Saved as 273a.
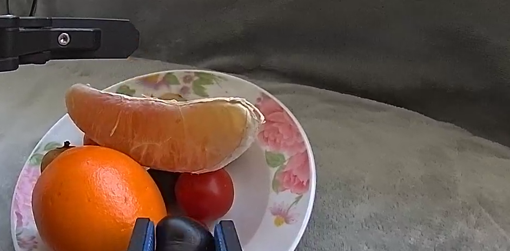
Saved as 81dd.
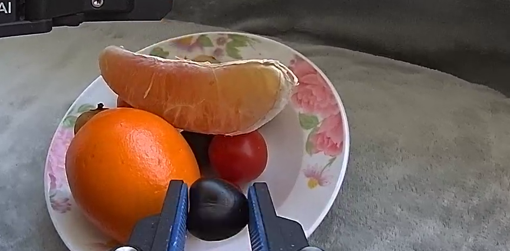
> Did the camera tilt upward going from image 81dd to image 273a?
Yes
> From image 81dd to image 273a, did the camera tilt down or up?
Up
